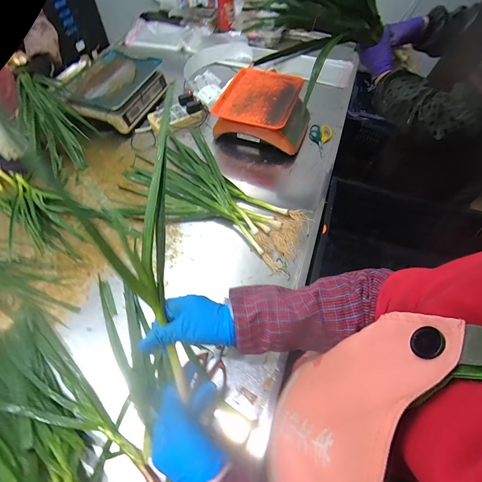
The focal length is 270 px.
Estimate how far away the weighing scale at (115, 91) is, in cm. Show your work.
Edges: (89, 119), (151, 57)
Real span ≈ 31.0 cm
Apparent span = √((151 − 89)² + (119 − 57)²) = 88 px
Depth = focal length × real span ÷ apparent span = 270 × 31.0 ÷ 88 = 95.1 cm
